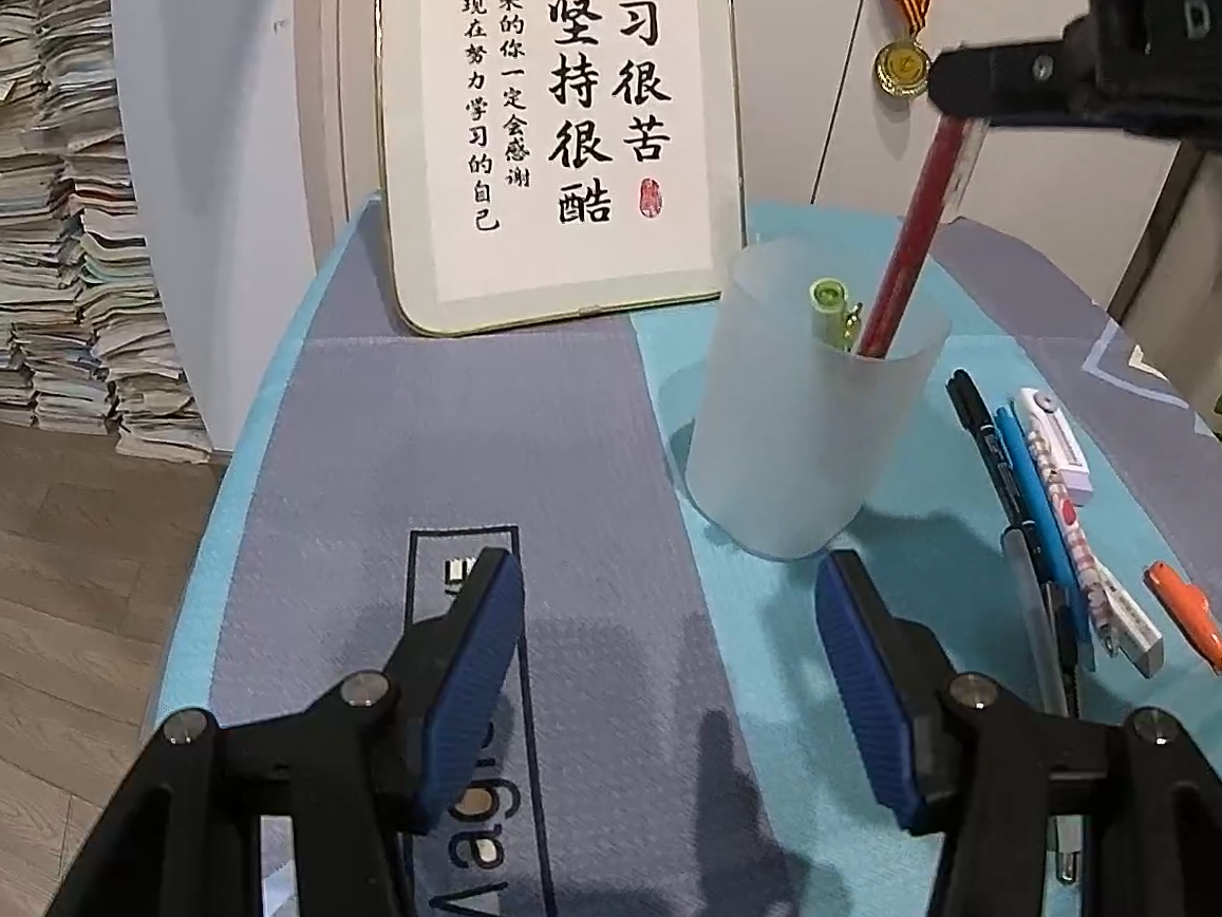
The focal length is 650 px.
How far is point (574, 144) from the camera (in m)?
0.30
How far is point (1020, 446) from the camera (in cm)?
29.4
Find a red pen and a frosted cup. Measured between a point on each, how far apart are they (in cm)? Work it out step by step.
Red pen: at (895, 302), depth ≈ 17.5 cm
Frosted cup: at (801, 422), depth ≈ 19.3 cm
Gap across the image ≈ 4.2 cm
Depth gap = 19.3 - 17.5 = 1.8 cm
Distance = sqrt(gap across the image^2 + depth gap^2) = sqrt(4.2^2 + 1.8^2) = 4.6 cm
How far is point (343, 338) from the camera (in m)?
0.29
